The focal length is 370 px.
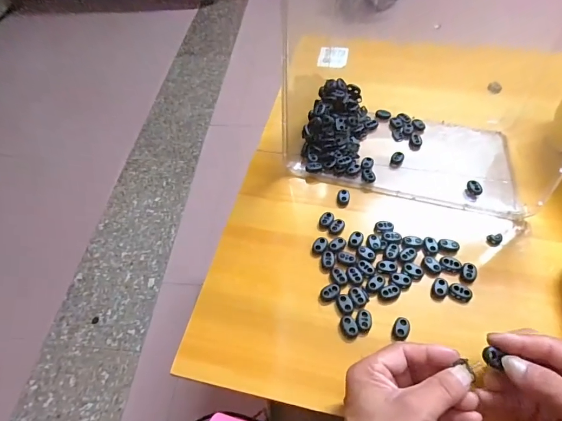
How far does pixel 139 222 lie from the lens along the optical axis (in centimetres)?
109.8

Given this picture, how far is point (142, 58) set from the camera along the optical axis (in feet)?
5.366

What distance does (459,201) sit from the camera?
43.8cm

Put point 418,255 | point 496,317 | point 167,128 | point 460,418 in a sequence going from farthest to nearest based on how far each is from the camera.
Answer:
point 167,128 → point 418,255 → point 496,317 → point 460,418

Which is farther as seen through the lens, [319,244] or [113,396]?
[113,396]

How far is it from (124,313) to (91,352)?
4.21 inches

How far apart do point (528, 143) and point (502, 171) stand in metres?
0.059

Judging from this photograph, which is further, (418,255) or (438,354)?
(418,255)

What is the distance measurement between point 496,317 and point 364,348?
130 mm

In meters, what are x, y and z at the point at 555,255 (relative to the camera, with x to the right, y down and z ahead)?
(0.289, 0.047, 0.388)

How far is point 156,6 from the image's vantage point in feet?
5.904

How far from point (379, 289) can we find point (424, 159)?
203 mm

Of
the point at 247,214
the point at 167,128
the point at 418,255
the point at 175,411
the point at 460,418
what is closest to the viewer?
the point at 460,418

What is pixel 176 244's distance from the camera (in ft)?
3.382

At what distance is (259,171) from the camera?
1.597 ft

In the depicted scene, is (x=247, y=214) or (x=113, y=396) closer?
(x=247, y=214)

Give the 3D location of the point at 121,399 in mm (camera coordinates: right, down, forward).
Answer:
(-347, 411, 799)

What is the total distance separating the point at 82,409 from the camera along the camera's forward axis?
2.585 ft

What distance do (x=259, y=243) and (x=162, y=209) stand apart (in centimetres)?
75.7

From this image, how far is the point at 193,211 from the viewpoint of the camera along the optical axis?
1094mm

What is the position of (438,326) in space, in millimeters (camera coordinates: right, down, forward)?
(151, 112, 354)

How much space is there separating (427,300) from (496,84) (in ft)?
1.255

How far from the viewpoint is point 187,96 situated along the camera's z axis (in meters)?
1.470
